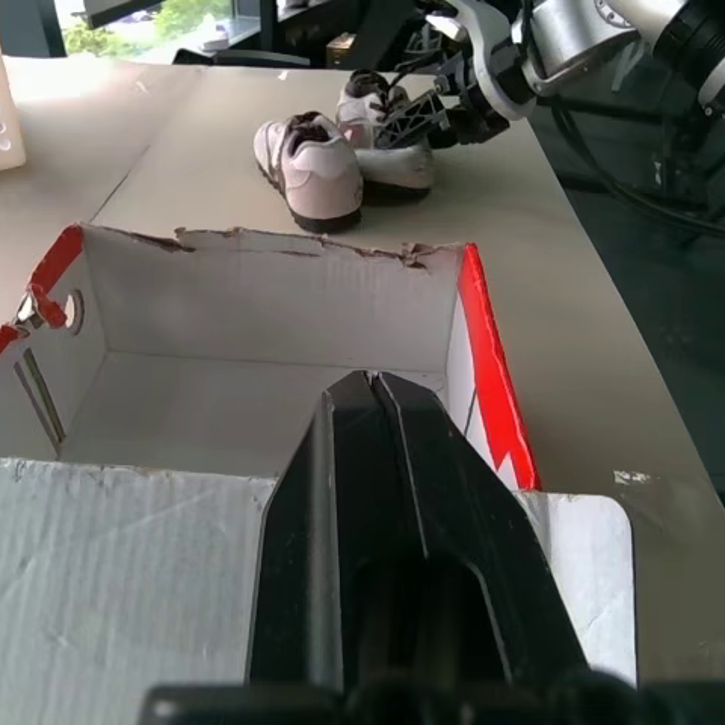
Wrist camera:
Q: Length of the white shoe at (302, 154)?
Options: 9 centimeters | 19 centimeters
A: 9 centimeters
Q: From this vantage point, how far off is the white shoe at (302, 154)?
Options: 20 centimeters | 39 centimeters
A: 39 centimeters
